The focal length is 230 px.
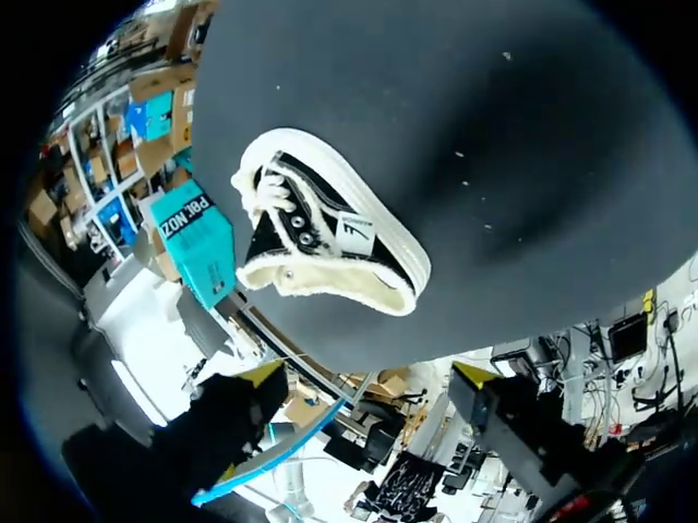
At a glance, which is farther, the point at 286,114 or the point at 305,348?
the point at 305,348

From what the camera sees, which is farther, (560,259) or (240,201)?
(240,201)

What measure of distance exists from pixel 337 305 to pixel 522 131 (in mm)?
371

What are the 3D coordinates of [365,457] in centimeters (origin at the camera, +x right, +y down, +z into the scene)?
(1.5, 215.9, 214.7)

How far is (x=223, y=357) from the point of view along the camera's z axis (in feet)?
8.626

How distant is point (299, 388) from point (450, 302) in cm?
156.0

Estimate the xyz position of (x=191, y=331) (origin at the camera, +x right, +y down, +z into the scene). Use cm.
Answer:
(-240.5, 74.1, 244.5)

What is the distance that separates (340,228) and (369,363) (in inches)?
15.53

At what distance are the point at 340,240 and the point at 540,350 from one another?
3.549 feet

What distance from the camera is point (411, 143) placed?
0.536ft

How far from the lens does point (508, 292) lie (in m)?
0.200

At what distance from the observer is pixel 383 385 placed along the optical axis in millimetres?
1855

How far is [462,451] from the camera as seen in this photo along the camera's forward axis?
96.00 inches

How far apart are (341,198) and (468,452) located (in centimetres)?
372.5

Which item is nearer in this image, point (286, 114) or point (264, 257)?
point (264, 257)

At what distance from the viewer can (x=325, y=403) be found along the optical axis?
1.644 metres

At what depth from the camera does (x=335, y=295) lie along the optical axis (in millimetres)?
384

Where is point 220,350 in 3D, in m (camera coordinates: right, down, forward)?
(-2.001, 1.000, 2.617)

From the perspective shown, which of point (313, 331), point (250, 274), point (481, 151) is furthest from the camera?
point (313, 331)

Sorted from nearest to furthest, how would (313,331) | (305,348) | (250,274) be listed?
(250,274) → (313,331) → (305,348)

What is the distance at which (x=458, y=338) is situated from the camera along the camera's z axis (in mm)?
286

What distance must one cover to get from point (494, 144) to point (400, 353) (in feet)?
1.172

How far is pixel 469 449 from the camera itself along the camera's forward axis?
7.835ft
